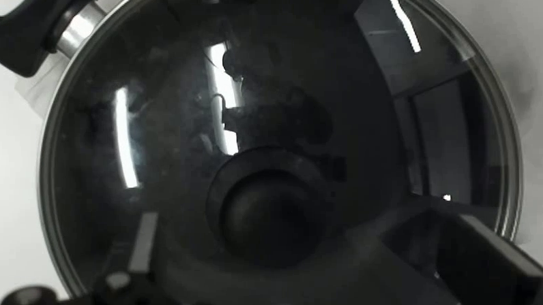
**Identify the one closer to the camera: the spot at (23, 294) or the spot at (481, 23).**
It looks like the spot at (23, 294) is nearer.

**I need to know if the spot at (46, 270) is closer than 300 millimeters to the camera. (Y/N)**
N

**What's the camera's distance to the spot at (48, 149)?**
Close to 261 millimeters.

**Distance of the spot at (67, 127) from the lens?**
259 millimeters.

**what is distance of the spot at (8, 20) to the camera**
About 244 millimeters from the camera.

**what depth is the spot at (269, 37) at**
That's 253 millimeters.

